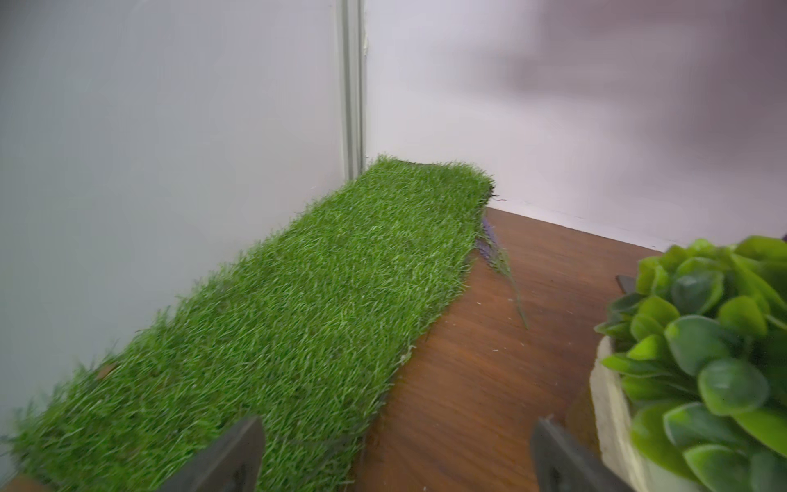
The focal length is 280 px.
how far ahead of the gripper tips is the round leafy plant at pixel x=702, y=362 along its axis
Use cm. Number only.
1.8

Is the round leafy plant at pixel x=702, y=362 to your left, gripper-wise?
No.

